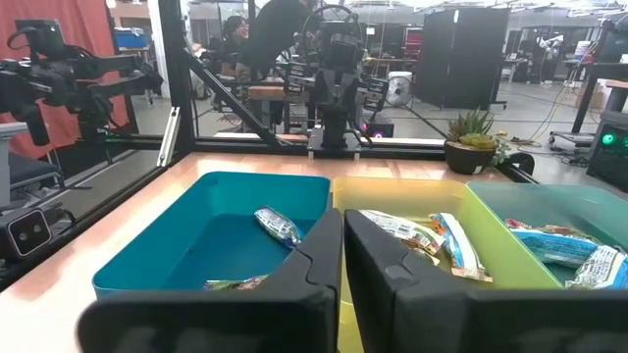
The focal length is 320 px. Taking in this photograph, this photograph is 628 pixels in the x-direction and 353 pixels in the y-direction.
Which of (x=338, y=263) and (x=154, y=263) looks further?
(x=154, y=263)

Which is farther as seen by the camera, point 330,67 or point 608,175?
point 608,175

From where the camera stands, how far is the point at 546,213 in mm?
459

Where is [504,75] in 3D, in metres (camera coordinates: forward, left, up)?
(4.095, -2.476, 1.311)

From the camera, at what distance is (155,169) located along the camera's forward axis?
2.204ft

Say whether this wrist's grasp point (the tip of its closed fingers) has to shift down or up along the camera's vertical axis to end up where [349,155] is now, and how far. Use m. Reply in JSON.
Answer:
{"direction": "up", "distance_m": 0.068}

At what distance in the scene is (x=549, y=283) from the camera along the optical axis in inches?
10.52

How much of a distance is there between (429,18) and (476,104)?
1275mm

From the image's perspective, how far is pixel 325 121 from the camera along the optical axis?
75.1cm

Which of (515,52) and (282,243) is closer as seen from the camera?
(282,243)

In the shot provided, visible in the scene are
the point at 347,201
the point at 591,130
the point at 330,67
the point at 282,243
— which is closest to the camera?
the point at 282,243

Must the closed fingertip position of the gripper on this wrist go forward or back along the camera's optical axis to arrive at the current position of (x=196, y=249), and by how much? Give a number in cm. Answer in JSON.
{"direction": "forward", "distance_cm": 30.1}

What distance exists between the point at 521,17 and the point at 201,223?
15.702ft

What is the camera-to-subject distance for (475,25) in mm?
3935

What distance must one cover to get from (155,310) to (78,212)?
56.9cm

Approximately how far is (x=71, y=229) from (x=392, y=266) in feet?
1.68

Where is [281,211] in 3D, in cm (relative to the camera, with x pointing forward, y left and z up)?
(48.6, 4.9, -5.3)

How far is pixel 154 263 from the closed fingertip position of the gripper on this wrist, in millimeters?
300

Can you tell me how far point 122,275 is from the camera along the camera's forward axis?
0.29 meters

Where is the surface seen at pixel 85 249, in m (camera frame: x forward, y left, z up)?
(0.407, 0.292, -0.094)

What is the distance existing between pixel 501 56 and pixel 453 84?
25.23 inches

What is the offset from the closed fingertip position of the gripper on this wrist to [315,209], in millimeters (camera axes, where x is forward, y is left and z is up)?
(370, 7, -31)

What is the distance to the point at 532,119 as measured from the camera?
4097 millimetres

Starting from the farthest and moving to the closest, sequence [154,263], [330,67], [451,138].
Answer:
[451,138], [330,67], [154,263]

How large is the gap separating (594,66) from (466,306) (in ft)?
15.75

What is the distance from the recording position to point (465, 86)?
4.16 meters

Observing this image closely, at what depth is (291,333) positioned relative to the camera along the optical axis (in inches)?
1.39
